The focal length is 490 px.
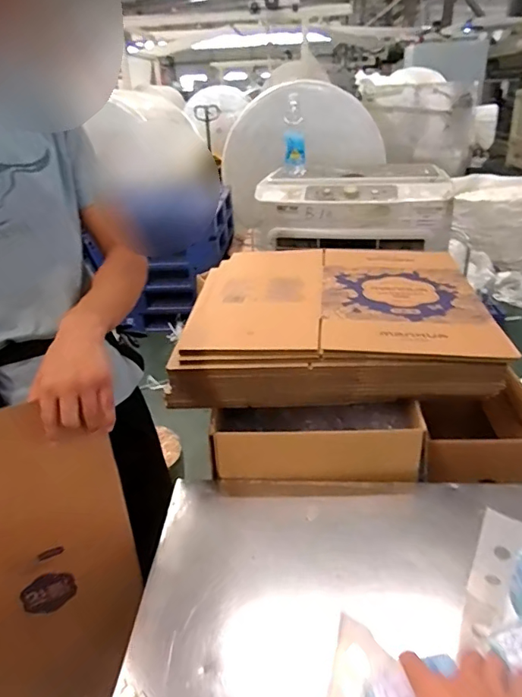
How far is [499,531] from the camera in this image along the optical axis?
580 millimetres

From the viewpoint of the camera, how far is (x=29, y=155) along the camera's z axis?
2.276 feet

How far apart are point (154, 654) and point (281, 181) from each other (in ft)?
4.47

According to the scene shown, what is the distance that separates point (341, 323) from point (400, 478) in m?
0.31

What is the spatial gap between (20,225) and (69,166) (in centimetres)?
12.2

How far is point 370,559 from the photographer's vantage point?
717mm

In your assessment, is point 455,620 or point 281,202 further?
point 281,202

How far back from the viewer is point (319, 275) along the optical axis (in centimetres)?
119.7

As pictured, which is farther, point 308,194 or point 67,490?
point 308,194

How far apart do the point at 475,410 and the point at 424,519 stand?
47.6 centimetres

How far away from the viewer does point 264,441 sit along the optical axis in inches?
33.26

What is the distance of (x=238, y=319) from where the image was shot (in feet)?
3.33

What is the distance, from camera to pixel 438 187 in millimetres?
1461

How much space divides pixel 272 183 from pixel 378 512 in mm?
1139

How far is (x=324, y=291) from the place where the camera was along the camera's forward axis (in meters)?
1.10

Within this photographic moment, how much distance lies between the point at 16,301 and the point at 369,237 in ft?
3.51

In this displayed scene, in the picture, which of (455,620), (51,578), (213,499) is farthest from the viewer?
(213,499)

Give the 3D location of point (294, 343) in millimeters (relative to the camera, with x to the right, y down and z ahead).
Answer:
(61, -9, 902)

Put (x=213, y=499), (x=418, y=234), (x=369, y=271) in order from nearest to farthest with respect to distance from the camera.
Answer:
(x=213, y=499) → (x=369, y=271) → (x=418, y=234)

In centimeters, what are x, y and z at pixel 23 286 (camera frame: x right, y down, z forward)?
(-35.3, -9.2, 72.3)

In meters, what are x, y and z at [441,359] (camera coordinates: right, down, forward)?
(0.317, 0.019, 0.849)

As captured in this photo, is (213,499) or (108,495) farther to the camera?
(213,499)

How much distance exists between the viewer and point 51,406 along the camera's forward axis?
1.885 ft
